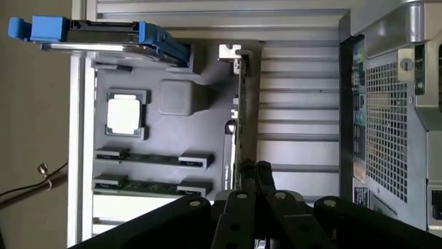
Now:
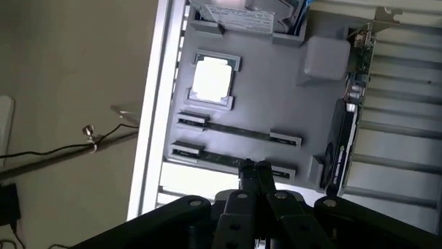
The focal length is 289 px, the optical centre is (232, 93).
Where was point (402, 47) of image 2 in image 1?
[291, 62]
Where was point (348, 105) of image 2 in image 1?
[229, 127]
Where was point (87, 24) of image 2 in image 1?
[51, 58]
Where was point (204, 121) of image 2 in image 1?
[119, 154]
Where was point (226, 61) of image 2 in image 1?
[134, 96]
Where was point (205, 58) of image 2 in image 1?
[115, 95]
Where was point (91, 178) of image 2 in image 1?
hidden
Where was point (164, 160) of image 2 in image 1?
[94, 193]
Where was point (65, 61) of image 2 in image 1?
[34, 97]
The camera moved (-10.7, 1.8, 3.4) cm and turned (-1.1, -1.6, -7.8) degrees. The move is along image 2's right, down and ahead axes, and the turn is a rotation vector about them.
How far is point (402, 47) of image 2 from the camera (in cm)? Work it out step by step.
In image 1: (291, 62)
Lens distortion: small
Without the rotation = (291, 62) rotated by (1.1, 1.6, 7.8) degrees = (304, 65)
Parallax in x = 304 - 402 = -98 px
Pixels from centre = 304 - 232 = 72 px
Depth = (focal length * move right - pixels from centre * move ahead) / parallax = (289 * (-10.7) - 72 * 3.4) / (-98) = (-3092.3 - 244.8) / (-98) = -3337.1 / (-98) = 34.1 cm
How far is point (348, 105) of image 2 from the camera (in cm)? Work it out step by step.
In image 1: (229, 127)
Lens distortion: small
Without the rotation = (229, 127) rotated by (1.1, 1.6, 7.8) degrees = (233, 121)
Parallax in x = 233 - 348 = -115 px
Pixels from centre = 233 - 232 = 1 px
Depth = (focal length * move right - pixels from centre * move ahead) / parallax = (289 * (-10.7) - 1 * 3.4) / (-115) = (-3092.3 - 3.4) / (-115) = -3095.7 / (-115) = 26.9 cm
